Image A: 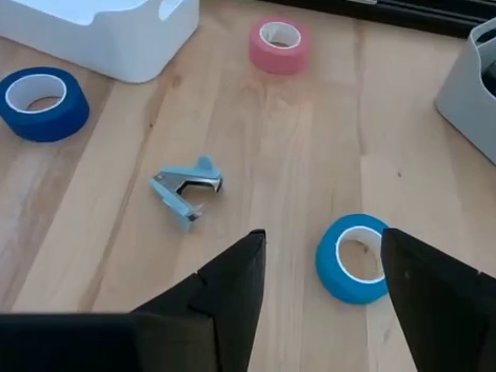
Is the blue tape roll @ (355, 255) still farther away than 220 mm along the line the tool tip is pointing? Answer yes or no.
No.

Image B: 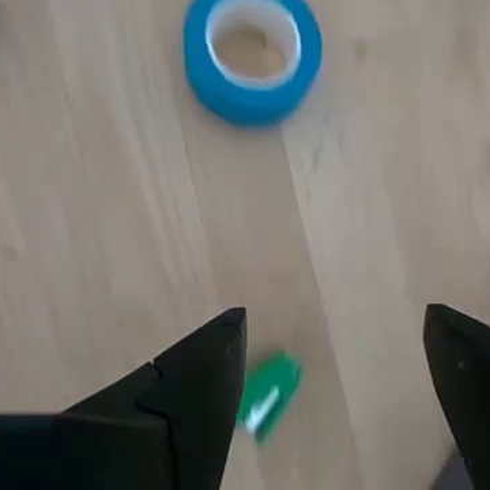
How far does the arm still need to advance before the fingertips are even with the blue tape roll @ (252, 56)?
Something like 141 mm.

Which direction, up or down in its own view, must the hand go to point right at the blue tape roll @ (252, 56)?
Should be up.

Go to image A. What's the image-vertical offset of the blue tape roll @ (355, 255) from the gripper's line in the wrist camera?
It's 91 mm down.

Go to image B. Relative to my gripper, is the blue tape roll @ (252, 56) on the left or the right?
left

